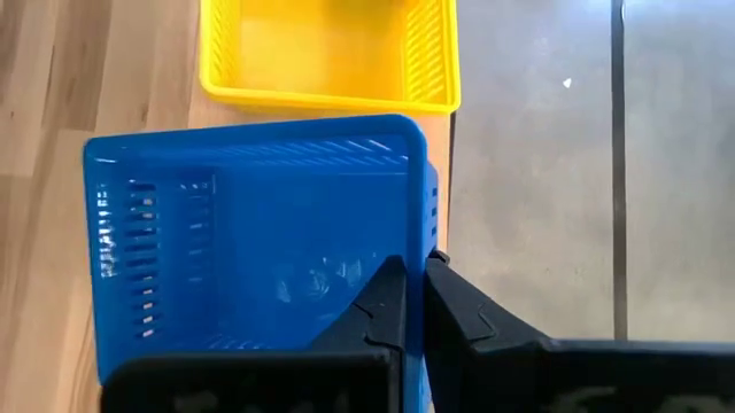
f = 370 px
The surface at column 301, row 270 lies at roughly 7 in from the camera.
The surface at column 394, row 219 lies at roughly 6 in from the camera.
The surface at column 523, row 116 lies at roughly 60 in from the camera.
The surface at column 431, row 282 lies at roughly 3 in from the camera.
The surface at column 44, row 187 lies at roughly 14 in from the camera.
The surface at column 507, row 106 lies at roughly 60 in from the camera.
